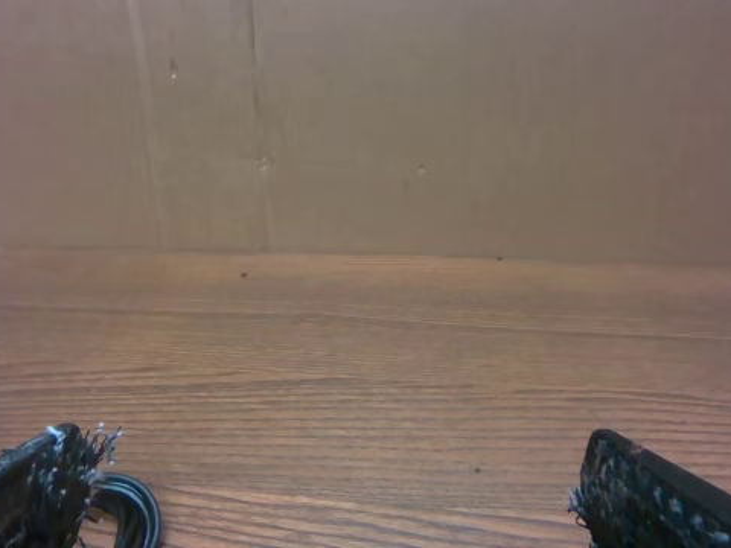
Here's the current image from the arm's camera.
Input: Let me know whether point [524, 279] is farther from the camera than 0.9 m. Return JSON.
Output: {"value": false}
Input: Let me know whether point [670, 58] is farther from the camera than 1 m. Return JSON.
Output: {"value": false}
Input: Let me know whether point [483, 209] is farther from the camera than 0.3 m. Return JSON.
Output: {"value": true}
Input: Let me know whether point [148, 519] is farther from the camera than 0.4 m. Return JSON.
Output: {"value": false}
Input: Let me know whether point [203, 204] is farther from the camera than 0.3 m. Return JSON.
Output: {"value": true}
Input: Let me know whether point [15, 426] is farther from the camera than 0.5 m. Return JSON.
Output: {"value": false}
